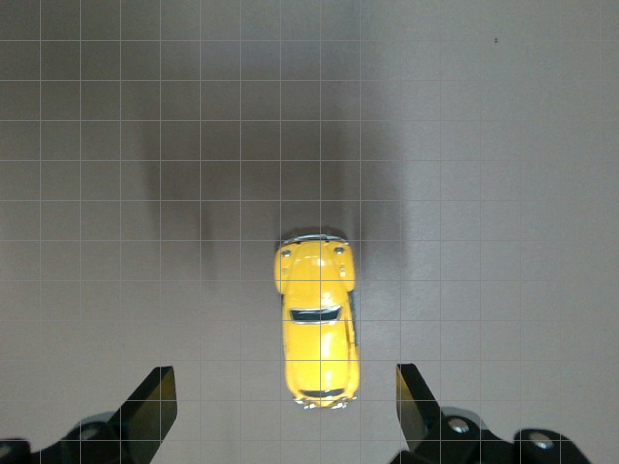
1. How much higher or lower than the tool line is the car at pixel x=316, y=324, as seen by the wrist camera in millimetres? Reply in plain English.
I'd say 10mm up.
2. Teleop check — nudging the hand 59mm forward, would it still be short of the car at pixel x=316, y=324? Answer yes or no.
no
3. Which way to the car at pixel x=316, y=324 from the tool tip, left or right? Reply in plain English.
Right, judging by the image.
